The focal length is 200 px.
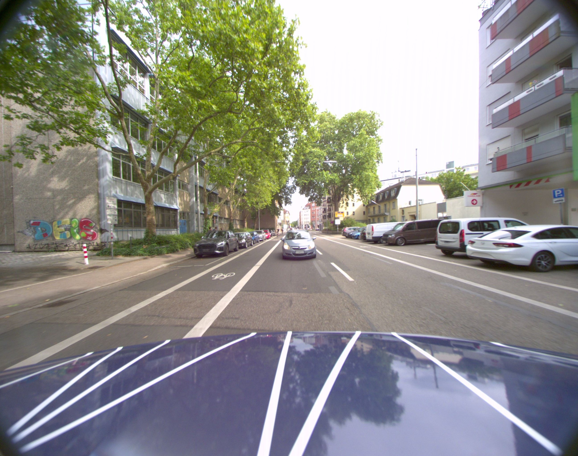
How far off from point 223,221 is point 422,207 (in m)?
37.9

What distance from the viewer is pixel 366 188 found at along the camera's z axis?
38.7m

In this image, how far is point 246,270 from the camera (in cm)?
839

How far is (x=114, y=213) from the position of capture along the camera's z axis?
10529 mm

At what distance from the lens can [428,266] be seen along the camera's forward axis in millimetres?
8411

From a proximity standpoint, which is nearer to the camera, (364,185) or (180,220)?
(180,220)

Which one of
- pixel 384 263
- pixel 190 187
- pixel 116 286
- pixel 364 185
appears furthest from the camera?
pixel 364 185

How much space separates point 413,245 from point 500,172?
6.90m

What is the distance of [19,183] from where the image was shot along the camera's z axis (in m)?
14.1

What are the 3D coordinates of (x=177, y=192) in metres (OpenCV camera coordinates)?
(-12.78, -4.32, 22.96)

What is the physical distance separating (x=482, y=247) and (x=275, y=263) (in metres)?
7.94

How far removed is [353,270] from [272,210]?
4440 centimetres

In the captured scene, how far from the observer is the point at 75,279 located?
7468mm

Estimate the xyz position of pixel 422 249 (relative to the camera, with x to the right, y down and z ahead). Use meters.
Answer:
(8.92, 1.30, 13.63)

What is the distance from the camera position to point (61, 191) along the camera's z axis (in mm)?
14054

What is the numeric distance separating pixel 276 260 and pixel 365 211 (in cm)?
5813

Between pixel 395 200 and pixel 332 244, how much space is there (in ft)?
111

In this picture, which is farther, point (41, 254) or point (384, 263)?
point (41, 254)

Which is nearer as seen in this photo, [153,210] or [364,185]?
[153,210]

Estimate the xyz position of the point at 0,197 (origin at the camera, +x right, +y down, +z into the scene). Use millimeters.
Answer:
(-20134, -2262, 14104)

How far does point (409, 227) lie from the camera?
17.2 metres

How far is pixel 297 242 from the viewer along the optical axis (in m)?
10.9

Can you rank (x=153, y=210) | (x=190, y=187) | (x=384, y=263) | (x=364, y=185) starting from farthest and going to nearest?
(x=364, y=185)
(x=190, y=187)
(x=153, y=210)
(x=384, y=263)
